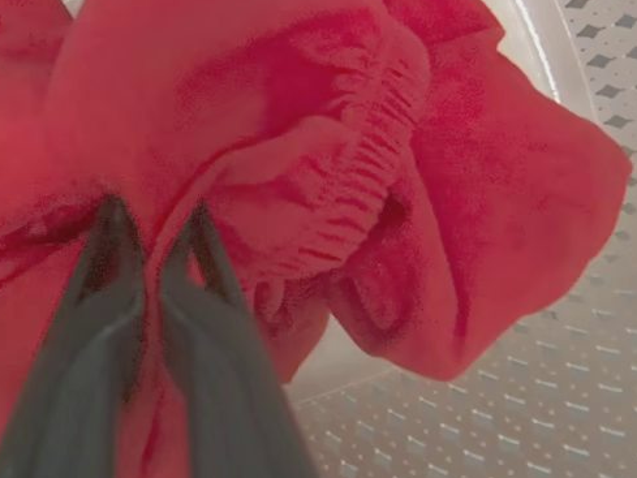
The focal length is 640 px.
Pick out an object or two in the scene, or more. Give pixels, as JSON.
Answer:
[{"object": "red clothes", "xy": [252, 67]}]

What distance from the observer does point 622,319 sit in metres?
0.273

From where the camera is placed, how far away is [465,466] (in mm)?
232

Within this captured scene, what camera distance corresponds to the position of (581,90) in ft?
0.970

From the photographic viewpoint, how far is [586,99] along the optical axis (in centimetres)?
29.7

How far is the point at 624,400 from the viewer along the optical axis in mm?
246

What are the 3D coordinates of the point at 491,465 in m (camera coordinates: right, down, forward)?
(0.053, 0.072, 0.232)

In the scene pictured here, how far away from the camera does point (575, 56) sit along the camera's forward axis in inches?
11.55

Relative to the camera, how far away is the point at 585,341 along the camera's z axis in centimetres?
27.1

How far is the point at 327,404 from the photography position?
0.269 meters
